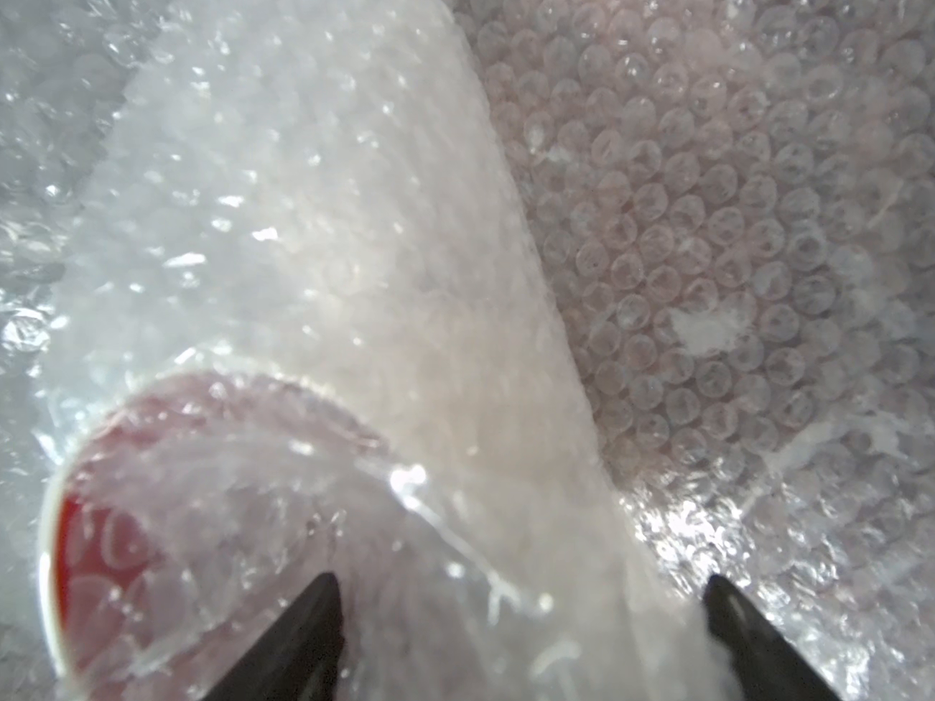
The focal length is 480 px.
The distance from the fingertips to the bubble wrap at (860, 131) is 5.2 in.
